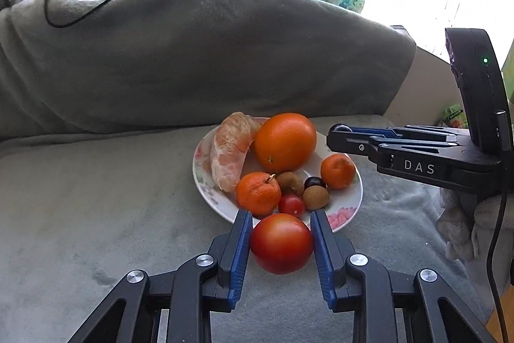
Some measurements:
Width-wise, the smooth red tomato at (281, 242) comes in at 1.1 inches.
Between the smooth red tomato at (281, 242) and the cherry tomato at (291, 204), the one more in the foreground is the smooth red tomato.
